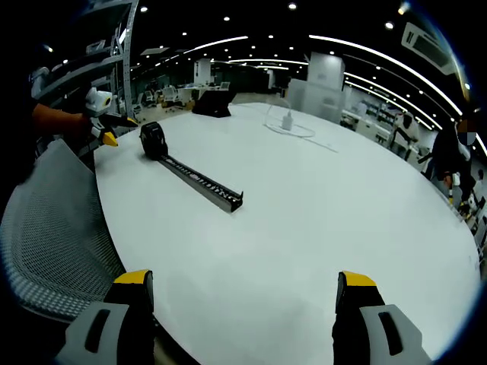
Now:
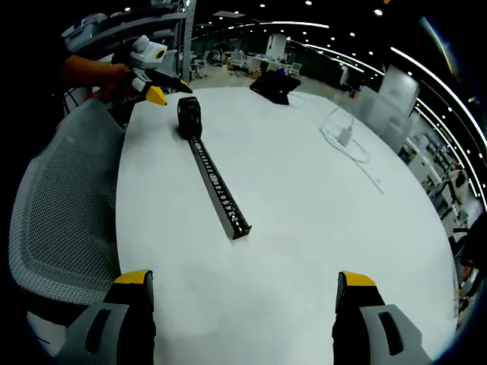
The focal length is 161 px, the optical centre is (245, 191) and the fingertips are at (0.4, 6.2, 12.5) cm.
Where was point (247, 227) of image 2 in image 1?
[239, 196]
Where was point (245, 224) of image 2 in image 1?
[236, 195]
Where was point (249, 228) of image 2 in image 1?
[241, 197]
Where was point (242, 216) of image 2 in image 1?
[231, 191]
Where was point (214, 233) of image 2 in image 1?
[210, 215]
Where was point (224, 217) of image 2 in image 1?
[216, 199]
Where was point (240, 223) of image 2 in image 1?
[232, 196]
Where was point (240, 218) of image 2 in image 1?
[230, 193]
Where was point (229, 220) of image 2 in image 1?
[221, 198]
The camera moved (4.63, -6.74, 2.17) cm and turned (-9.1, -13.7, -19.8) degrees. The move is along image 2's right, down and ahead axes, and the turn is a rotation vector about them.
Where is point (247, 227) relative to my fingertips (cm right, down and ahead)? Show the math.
Match in image 1: (239, 196)
Lens distortion: small
Without the rotation = (239, 196) rotated by (9.1, 13.7, 19.8) degrees = (280, 175)
Parallax in y = 175 − 227 = -52 px
Pixels from centre = 175 − 191 = -16 px
Depth = (focal length × move down − pixels from centre × move ahead) / parallax = (161 × (-6.74) − (-16) × 2.17) / (-52) = (-1085.14 − (-34.72)) / (-52) = -1050.42 / (-52) = 20.2 cm
Right of the camera = (x − centre x) × depth / focal length = (247 − 245) × 20.2 / 161 = 0.3 cm
Down from the camera = (y − centre y) × depth / focal length = (227 − 191) × 20.2 / 161 = 4.5 cm
Offset = (right, down, depth) − fingertips = (0.3, 4.5, 20.2) − (0.4, 6.2, 12.5) = (-0.1, -1.7, 7.7) cm
Would the fingertips close on that exact spot? no
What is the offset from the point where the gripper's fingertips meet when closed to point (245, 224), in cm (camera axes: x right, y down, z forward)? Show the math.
Match in image 1: (236, 195)
Lens distortion: small
Without the rotation = (236, 195) rotated by (9.1, 13.7, 19.8) degrees = (278, 173)
Parallax in y = 173 − 224 = -51 px
Pixels from centre = 173 − 191 = -18 px
Depth = (focal length × move down − pixels from centre × move ahead) / parallax = (161 × (-6.74) − (-18) × 2.17) / (-51) = (-1085.14 − (-39.06)) / (-51) = -1046.08 / (-51) = 20.5 cm
Right of the camera = (x − centre x) × depth / focal length = (245 − 245) × 20.5 / 161 = 0.0 cm
Down from the camera = (y − centre y) × depth / focal length = (224 − 191) × 20.5 / 161 = 4.2 cm
Offset = (right, down, depth) − fingertips = (0.0, 4.2, 20.5) − (0.4, 6.2, 12.5) = (-0.4, -2.0, 8.0) cm
Would the fingertips close on that exact spot? no
